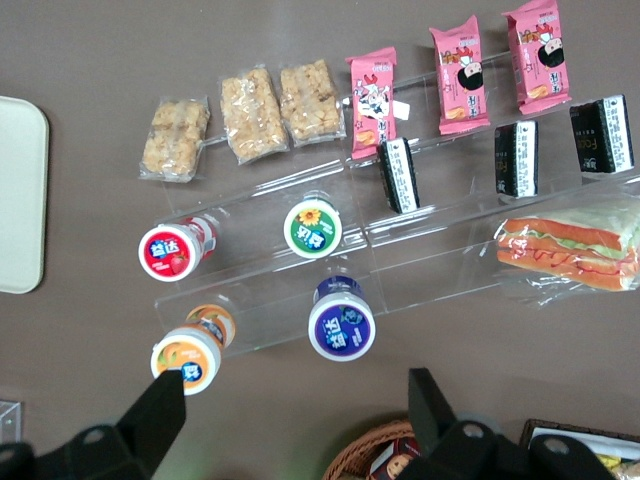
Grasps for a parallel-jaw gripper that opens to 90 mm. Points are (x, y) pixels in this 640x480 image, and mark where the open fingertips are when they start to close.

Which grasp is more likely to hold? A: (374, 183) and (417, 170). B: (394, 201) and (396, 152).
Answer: A

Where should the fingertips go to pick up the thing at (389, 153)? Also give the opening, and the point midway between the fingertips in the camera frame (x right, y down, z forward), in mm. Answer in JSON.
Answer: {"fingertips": [[372, 183], [419, 171]], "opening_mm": 52, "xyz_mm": [76, -67, 410]}

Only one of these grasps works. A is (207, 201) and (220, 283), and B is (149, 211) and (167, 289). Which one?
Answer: B

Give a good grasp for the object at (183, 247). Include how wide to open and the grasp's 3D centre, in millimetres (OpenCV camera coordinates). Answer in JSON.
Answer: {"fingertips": [[161, 214], [197, 280]], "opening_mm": 76, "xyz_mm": [-149, 8, 395]}

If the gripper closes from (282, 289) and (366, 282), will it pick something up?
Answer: No

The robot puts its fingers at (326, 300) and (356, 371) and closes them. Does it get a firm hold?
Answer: No

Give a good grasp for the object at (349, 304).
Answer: [[298, 320], [382, 313]]

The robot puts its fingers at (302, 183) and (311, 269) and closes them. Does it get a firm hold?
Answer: No

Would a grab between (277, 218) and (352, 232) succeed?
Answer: Yes

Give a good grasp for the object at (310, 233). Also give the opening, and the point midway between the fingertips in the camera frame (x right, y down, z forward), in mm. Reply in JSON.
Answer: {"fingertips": [[278, 217], [350, 235]], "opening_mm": 75, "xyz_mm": [-10, -15, 393]}

